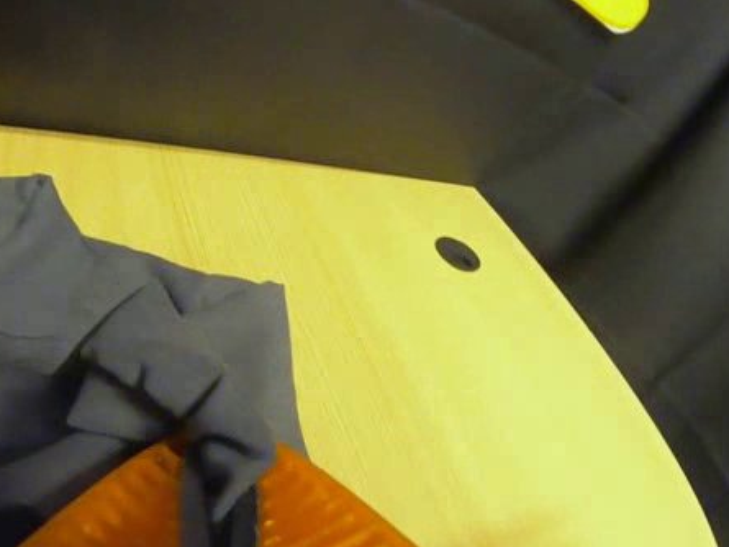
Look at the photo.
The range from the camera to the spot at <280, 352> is 31 cm.
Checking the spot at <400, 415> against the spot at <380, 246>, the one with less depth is the spot at <400, 415>.
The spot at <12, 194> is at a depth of 29 cm.
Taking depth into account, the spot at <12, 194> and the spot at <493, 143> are 48 cm apart.
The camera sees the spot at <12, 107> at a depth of 32 cm.
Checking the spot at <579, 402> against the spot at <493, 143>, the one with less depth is the spot at <579, 402>.
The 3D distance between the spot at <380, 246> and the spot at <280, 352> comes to 20 cm.
